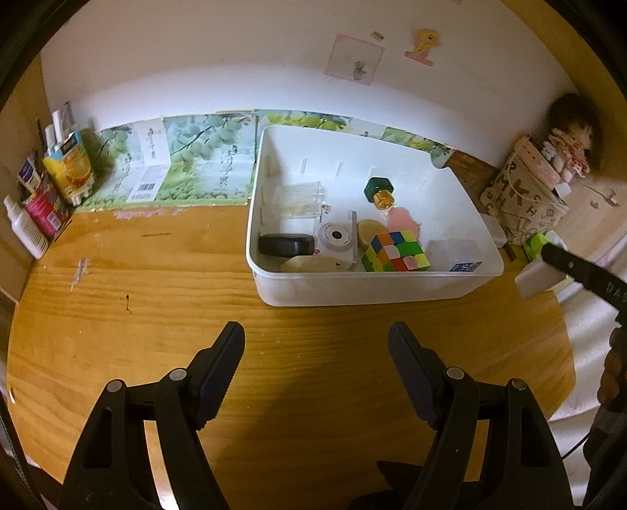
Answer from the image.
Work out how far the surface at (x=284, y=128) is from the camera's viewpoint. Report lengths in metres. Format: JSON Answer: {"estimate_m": 0.308}
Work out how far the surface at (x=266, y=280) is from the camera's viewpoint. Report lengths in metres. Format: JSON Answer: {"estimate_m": 0.194}
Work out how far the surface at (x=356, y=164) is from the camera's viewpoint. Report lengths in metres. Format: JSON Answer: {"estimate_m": 0.376}
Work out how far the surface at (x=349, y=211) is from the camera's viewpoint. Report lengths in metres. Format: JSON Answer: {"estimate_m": 0.330}
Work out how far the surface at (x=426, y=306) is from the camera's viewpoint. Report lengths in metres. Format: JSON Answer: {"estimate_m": 0.298}
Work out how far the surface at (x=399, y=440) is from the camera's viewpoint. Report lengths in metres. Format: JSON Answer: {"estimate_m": 0.199}
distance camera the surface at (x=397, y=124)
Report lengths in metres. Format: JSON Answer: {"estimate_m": 0.343}
